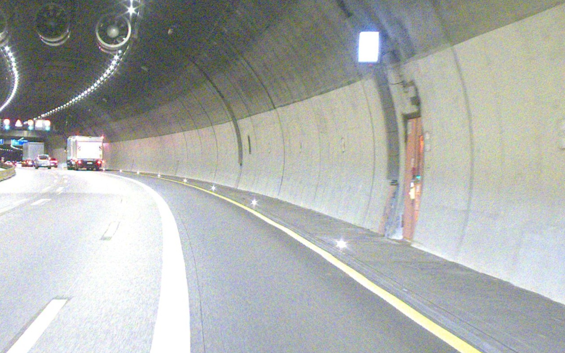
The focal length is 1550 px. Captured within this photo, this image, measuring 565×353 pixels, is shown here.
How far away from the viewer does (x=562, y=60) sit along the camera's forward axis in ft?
53.6

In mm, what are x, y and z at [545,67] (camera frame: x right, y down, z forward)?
(2902, -1191, 17190)

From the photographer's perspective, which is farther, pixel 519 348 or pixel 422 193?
pixel 422 193

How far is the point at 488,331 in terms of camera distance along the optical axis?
44.7ft

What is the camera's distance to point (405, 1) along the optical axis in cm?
2372

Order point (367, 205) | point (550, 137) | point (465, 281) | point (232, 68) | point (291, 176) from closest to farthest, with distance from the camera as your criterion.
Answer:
point (550, 137)
point (465, 281)
point (367, 205)
point (291, 176)
point (232, 68)

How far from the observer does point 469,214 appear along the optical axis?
22.4 metres

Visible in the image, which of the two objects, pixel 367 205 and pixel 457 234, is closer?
pixel 457 234

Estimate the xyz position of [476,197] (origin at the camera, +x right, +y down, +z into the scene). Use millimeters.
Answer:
(2730, 297, 21857)

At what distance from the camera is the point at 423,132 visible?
88.9ft

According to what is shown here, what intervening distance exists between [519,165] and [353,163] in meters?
18.1

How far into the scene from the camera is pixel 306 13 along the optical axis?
1368 inches

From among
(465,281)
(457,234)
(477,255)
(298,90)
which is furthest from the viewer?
(298,90)

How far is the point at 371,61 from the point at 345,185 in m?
8.32

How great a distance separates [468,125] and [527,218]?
14.0ft

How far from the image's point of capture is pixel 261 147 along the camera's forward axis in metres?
65.3

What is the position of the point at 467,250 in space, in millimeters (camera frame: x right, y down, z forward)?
(2584, 1022, 21737)

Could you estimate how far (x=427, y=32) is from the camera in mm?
23483

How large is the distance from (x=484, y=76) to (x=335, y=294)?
4454 millimetres

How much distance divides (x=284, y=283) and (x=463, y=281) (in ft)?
7.32

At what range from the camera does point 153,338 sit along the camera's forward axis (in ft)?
42.5

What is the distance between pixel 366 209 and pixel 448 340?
66.9 feet

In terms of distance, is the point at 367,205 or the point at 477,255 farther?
the point at 367,205
